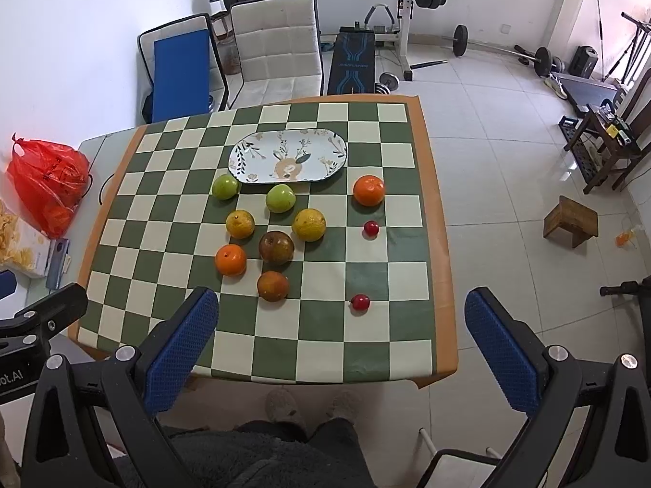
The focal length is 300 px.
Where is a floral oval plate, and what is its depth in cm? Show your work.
Location: (277, 156)
Endpoints: (228, 159), (346, 152)
Size in pixels = √((346 - 228)² + (159 - 152)²) = 118 px
Real size ≈ 27.6 cm
Distance from the camera = focal length × real size / size in pixels = 300 × 27.6 / 118 = 70.2 cm
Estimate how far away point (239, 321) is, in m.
0.489
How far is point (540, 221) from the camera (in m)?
1.353
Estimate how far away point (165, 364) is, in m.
0.071
